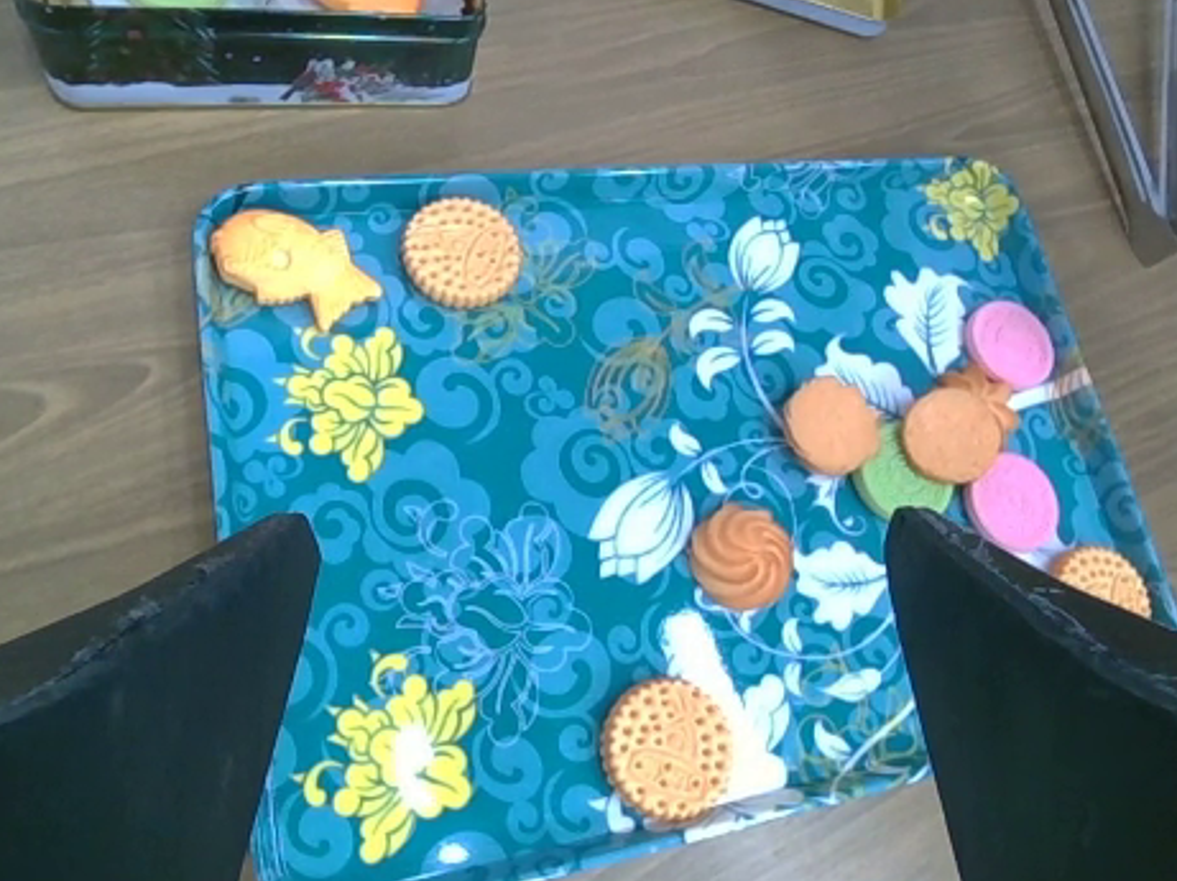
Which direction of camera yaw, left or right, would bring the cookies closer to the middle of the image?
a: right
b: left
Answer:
a
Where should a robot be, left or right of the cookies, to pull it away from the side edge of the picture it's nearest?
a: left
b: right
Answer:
a
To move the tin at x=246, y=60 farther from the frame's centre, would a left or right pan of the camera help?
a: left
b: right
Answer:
b
